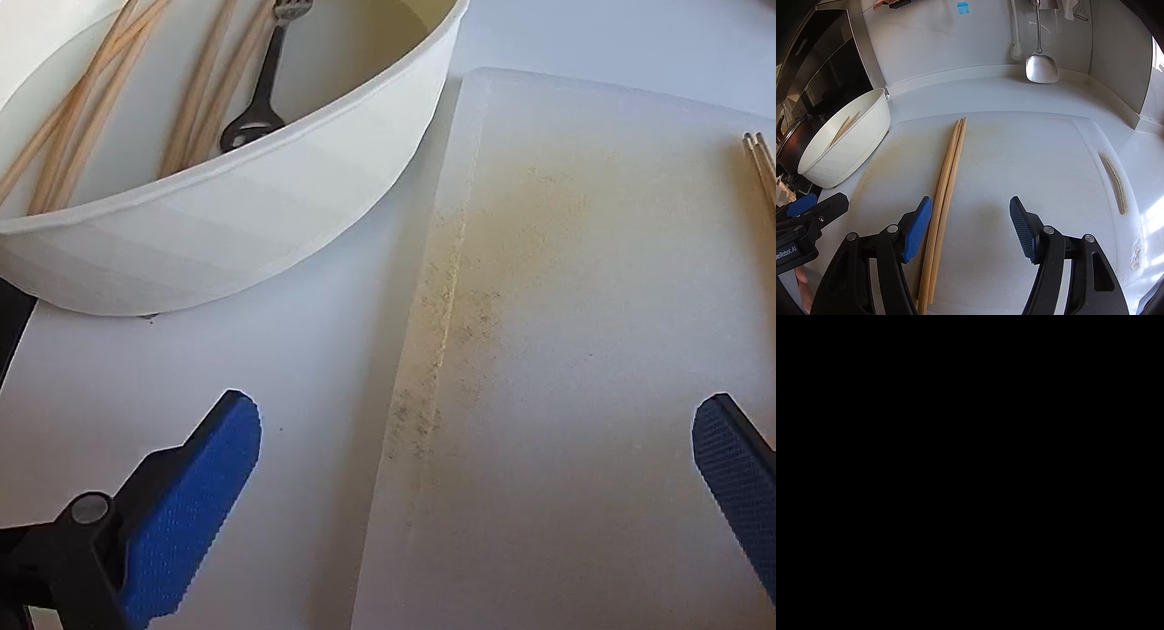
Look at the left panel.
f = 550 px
Operator: Which is farther away in this picture, the black fork at (266,69) or the board at (610,317)?
(A) the black fork (B) the board
Robot: A
Operator: Which is farther away in this picture, pixel (683,130) or the cream oval bowl at (211,236)?
(A) pixel (683,130) (B) the cream oval bowl at (211,236)
Robot: A
Operator: Which is farther away in this picture, pixel (88,259) or pixel (379,185)?
(A) pixel (88,259) (B) pixel (379,185)
Robot: B
Operator: Which is farther away in this picture, pixel (599,604) or pixel (440,216)?
(A) pixel (599,604) (B) pixel (440,216)
Robot: B
Operator: Which is farther away in this picture, pixel (386,7) or pixel (692,122)?
(A) pixel (386,7) (B) pixel (692,122)
Robot: A
Operator: Say how far pixel (683,130) is from the black fork at (266,69).
(A) 0.210 meters (B) 0.109 meters
Robot: A
